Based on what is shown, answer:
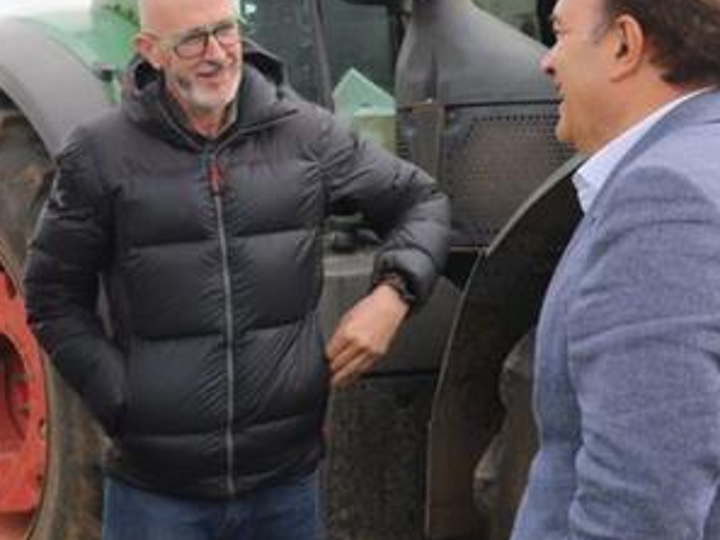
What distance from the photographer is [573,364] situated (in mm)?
1694

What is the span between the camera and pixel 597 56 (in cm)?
182

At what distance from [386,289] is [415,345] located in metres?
0.35

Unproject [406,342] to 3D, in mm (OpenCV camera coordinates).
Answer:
(92, 152, 3163)

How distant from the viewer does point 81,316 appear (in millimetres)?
2815

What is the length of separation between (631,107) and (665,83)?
47 mm

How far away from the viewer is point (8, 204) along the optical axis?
3.84 metres

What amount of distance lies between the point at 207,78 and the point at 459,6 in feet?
2.66

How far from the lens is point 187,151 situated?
9.03ft

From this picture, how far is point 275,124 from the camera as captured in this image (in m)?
2.85

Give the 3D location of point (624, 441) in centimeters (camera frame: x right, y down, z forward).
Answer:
(27, 18, 161)

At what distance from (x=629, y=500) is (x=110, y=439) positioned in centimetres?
140

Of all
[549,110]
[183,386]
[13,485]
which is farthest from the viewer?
[13,485]

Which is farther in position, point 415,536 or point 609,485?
point 415,536

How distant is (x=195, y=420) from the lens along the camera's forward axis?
269 centimetres

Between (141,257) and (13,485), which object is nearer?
(141,257)

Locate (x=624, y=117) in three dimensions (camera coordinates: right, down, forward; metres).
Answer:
(0.31, -0.18, 1.82)

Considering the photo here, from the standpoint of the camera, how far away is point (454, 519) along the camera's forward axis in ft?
9.42

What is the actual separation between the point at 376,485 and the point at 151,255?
2.46 feet

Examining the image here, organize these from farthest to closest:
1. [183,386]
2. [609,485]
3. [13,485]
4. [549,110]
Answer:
1. [13,485]
2. [549,110]
3. [183,386]
4. [609,485]

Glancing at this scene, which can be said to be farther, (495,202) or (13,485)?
(13,485)

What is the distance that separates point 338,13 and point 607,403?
2297 mm

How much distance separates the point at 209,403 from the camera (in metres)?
2.70
